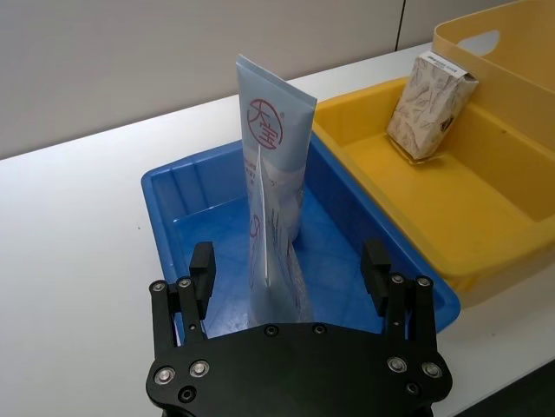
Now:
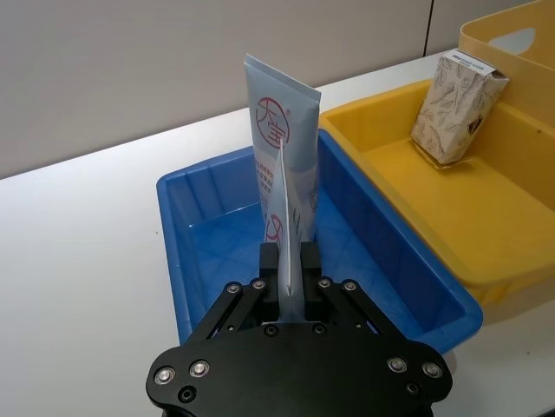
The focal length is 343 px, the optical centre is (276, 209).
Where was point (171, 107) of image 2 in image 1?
[147, 97]
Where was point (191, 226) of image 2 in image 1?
[175, 221]
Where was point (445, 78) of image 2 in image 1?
[420, 78]
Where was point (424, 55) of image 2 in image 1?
[396, 49]
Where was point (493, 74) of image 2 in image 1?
[465, 77]
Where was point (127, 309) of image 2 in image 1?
[116, 307]
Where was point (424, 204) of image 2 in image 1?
[400, 198]
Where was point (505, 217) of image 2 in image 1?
[473, 210]
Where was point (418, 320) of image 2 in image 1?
hidden
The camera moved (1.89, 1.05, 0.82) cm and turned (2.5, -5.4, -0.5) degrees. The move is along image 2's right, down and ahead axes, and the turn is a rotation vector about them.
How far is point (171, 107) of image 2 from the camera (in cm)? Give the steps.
Match in image 1: (147, 97)
Lens distortion: small
With the camera's turn undone = (147, 97) rotated by (-2.5, 5.4, 0.5) degrees = (185, 115)
Disparity in x = 185 − 171 = 14 px
Pixels from centre = 185 − 276 = -91 px
Depth = (focal length × move right − pixels from centre × move ahead) / disparity = (343 × 1.89 − (-91) × 0.82) / 14 = (648.27 − (-74.62)) / 14 = 722.89 / 14 = 51.6 cm
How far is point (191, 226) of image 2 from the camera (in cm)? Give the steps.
Match in image 1: (175, 221)
Lens distortion: small
With the camera's turn undone = (175, 221) rotated by (-2.5, 5.4, 0.5) degrees = (209, 235)
Disparity in x = 209 − 191 = 18 px
Pixels from centre = 209 − 276 = -67 px
Depth = (focal length × move right − pixels from centre × move ahead) / disparity = (343 × 1.89 − (-67) × 0.82) / 18 = (648.27 − (-54.94)) / 18 = 703.21 / 18 = 39.1 cm
